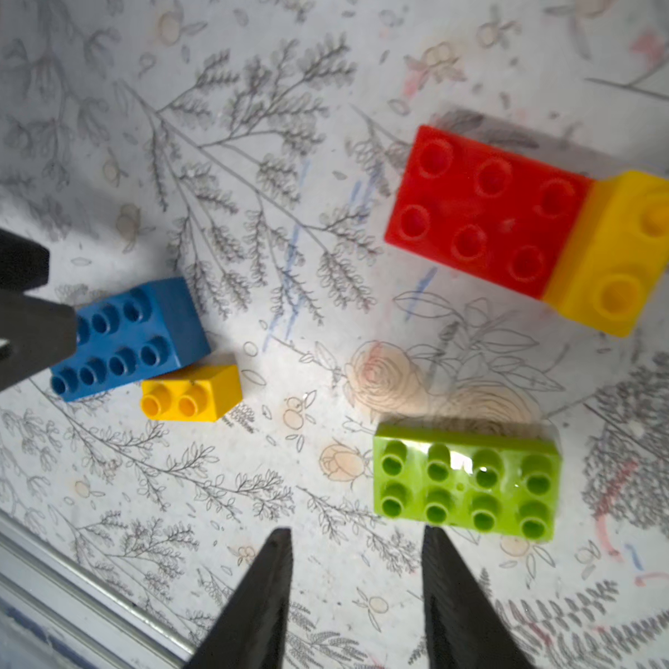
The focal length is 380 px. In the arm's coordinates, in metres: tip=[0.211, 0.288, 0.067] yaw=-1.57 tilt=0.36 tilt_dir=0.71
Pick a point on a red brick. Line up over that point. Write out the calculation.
Red brick: pixel (480, 214)
Where the gripper would land: (386, 461)
Offset right in the image: about 0.026 m
Offset up in the image: about 0.078 m
Image right, in the arm's axes = (cos(yaw), sin(yaw)) = (cos(-1.57), sin(-1.57)) = (0.001, -1.000)
Image up, in the arm's axes = (-sin(yaw), cos(yaw)) = (1.000, 0.001)
Move = offset right * image right + offset up * image up = 0.026 * (0.001, -1.000) + 0.078 * (1.000, 0.001) = (0.078, -0.026) m
Target = tip + move = (0.211, 0.288) + (0.078, -0.026) = (0.289, 0.262) m
Length of the move = sqrt(0.078^2 + (-0.026)^2) = 0.082 m
Lined up to begin with (within 0.02 m)? 0.082 >= 0.02, so no
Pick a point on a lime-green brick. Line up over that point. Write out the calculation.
Lime-green brick: pixel (466, 480)
Where the gripper would land: (386, 461)
Offset right in the image: about 0.028 m
Offset up in the image: about -0.005 m
Image right, in the arm's axes = (cos(yaw), sin(yaw)) = (cos(-1.57), sin(-1.57)) = (0.001, -1.000)
Image up, in the arm's axes = (-sin(yaw), cos(yaw)) = (1.000, 0.001)
Move = offset right * image right + offset up * image up = 0.028 * (0.001, -1.000) + (-0.005) * (1.000, 0.001) = (-0.005, -0.028) m
Target = tip + move = (0.211, 0.288) + (-0.005, -0.028) = (0.206, 0.260) m
Length of the move = sqrt((-0.005)^2 + (-0.028)^2) = 0.028 m
Lined up to begin with (within 0.02 m)? 0.028 >= 0.02, so no
